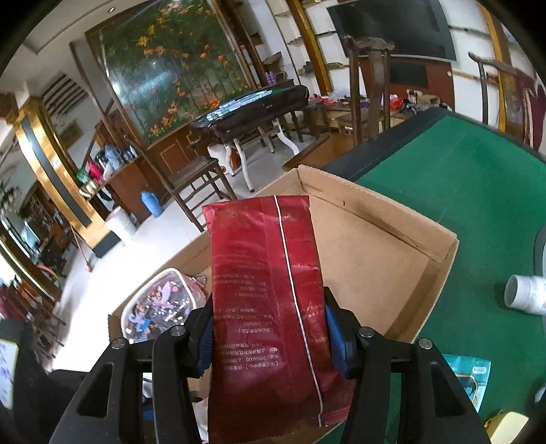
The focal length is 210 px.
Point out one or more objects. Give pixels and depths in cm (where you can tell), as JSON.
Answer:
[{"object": "green desk", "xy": [478, 191]}, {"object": "flat red packet", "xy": [266, 290], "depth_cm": 10.0}]

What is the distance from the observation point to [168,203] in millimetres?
2424

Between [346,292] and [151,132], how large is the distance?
2866 mm

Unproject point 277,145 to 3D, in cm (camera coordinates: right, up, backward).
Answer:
(9.3, 113.5, -246.7)

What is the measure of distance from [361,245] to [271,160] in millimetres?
2188

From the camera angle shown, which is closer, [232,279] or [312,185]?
[232,279]

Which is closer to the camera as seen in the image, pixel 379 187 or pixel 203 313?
pixel 203 313

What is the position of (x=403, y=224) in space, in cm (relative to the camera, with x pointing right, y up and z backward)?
(11.5, 1.0, -15.4)

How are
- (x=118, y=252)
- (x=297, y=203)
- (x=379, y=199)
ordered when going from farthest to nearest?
(x=118, y=252) → (x=379, y=199) → (x=297, y=203)

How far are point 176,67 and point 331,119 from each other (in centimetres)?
210.7

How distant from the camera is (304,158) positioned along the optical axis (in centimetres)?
96.0

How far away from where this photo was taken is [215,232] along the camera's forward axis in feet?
0.363

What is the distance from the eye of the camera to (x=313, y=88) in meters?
2.348

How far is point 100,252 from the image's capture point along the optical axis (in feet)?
7.065

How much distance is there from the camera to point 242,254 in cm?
10.6

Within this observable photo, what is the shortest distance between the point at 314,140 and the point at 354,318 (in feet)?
8.230

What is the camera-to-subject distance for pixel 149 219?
2342 mm

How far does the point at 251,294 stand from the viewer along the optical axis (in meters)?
0.098
